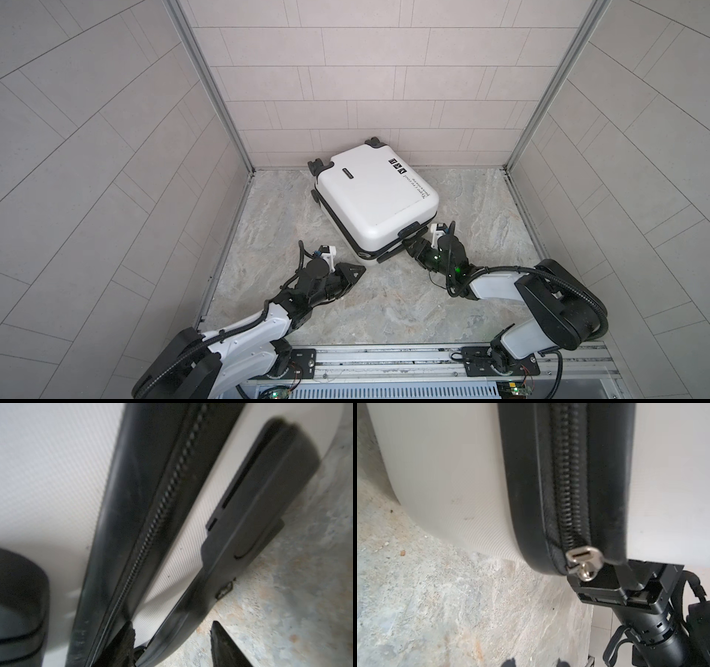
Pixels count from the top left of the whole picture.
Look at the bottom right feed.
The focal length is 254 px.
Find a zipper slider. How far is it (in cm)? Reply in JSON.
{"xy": [583, 562], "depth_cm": 9.2}
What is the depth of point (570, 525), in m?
0.085
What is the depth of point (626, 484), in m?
0.072
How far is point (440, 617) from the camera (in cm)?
18.2
